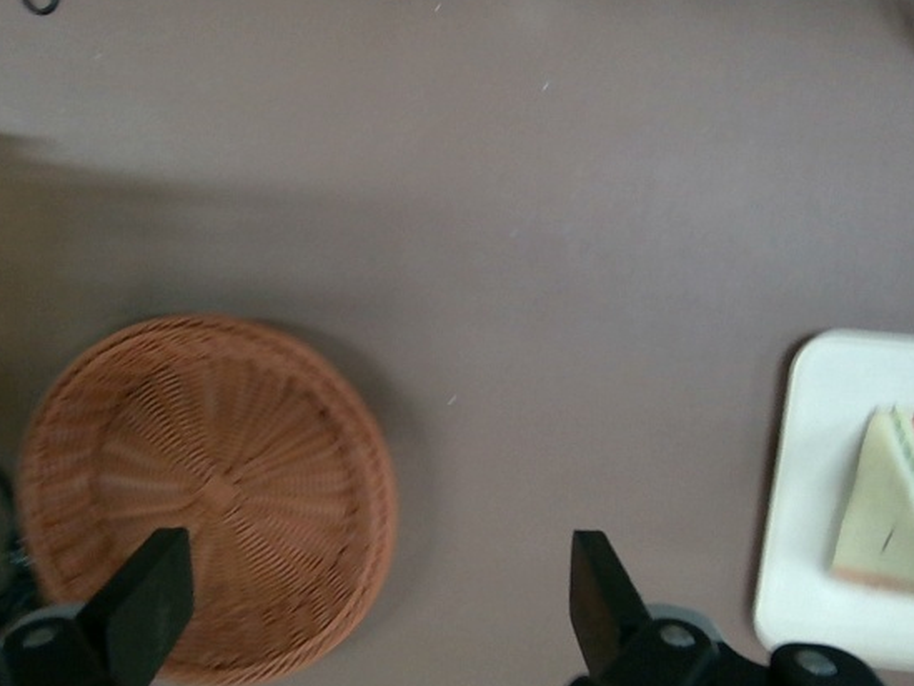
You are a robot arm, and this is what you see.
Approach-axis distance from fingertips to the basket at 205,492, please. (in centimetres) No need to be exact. 35 centimetres or so.
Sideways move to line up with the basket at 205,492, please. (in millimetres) It's 173 millimetres left.
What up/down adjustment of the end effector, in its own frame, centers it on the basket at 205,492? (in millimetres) You'd move 136 millimetres down.
